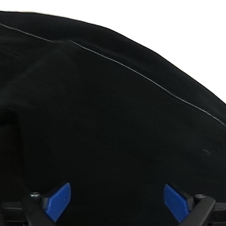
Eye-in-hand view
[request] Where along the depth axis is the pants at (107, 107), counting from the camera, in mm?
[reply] Around 216 millimeters
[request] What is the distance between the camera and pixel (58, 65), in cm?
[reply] Around 23 centimeters
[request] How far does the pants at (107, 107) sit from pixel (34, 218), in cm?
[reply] Around 16 centimeters
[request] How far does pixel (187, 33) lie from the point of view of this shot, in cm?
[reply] Around 32 centimeters
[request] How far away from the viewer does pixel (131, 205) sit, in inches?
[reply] Around 7 inches
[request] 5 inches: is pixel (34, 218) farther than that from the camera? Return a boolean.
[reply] False
